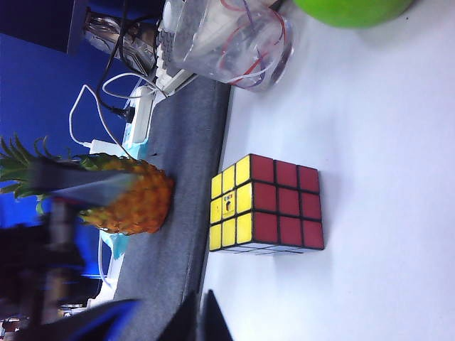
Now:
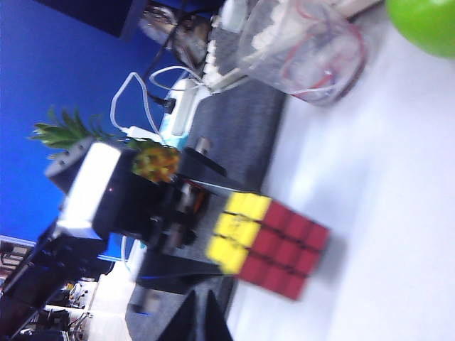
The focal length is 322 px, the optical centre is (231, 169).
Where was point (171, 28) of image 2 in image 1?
[118, 37]
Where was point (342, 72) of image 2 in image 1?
[270, 57]
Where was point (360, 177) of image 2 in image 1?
[296, 150]
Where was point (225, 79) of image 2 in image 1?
[175, 81]
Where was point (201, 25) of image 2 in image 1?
[148, 31]
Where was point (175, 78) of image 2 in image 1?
[132, 87]
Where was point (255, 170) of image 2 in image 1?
[209, 161]
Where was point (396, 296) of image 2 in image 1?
[333, 250]
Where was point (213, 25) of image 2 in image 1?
[159, 29]
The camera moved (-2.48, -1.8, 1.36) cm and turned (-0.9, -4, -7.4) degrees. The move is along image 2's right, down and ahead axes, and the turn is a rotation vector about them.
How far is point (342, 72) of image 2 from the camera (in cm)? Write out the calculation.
In image 1: (270, 57)
Lens distortion: small
Without the rotation = (270, 57) rotated by (0.9, 4, 7.4) degrees = (308, 57)
Disparity in x = 308 - 342 = -34 px
Pixels from centre = 308 - 231 = 77 px
Depth = (focal length · move right - pixels from centre · move ahead) / disparity = (322 · (-2.48) - 77 · 1.36) / (-34) = (-798.56 - 104.72) / (-34) = -903.28 / (-34) = 26.6 cm
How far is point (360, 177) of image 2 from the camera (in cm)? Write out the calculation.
In image 1: (296, 150)
Lens distortion: small
Without the rotation = (296, 150) rotated by (0.9, 4, 7.4) degrees = (322, 155)
Disparity in x = 322 - 360 = -38 px
Pixels from centre = 322 - 231 = 91 px
Depth = (focal length · move right - pixels from centre · move ahead) / disparity = (322 · (-2.48) - 91 · 1.36) / (-38) = (-798.56 - 123.76) / (-38) = -922.32 / (-38) = 24.3 cm
